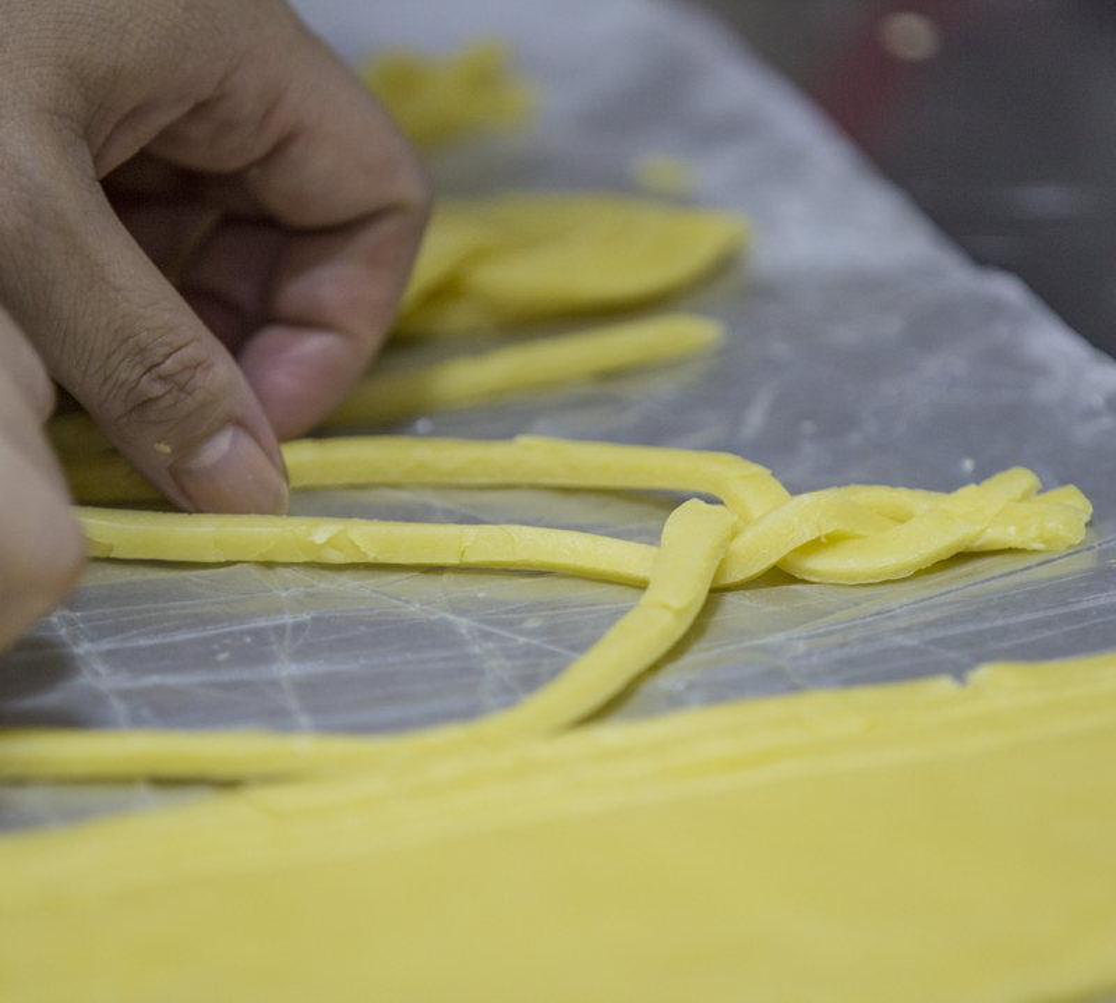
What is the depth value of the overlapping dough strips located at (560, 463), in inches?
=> 14.2
